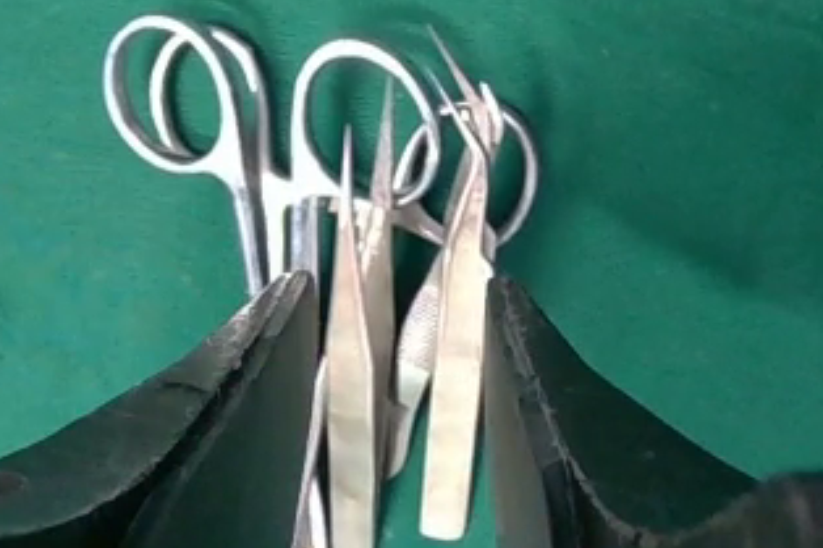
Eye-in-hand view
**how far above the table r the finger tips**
0.038 metres

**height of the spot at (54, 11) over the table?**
0.000 metres

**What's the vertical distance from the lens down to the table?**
0.155 metres

